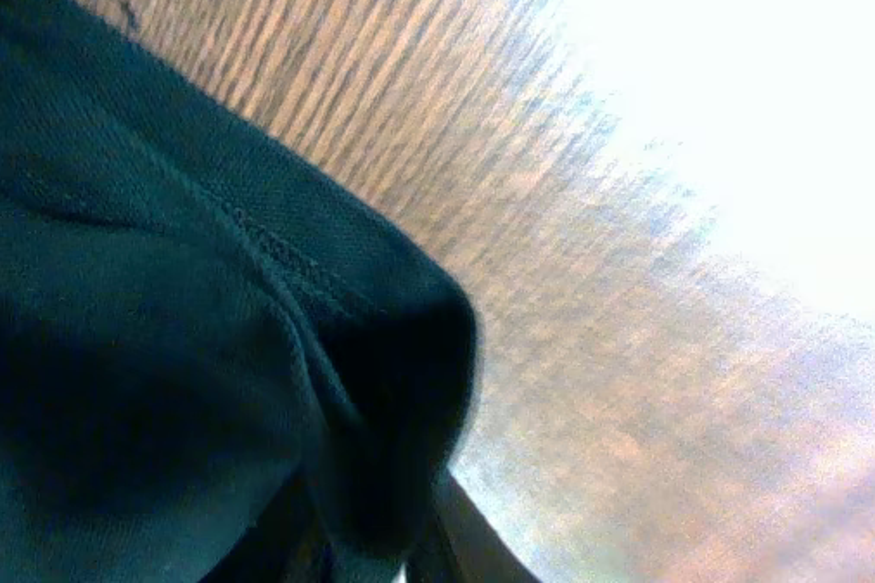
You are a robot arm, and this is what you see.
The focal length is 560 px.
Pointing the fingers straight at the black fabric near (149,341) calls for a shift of 0.04 metres left and 0.02 metres up.
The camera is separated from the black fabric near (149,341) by 0.11 metres.
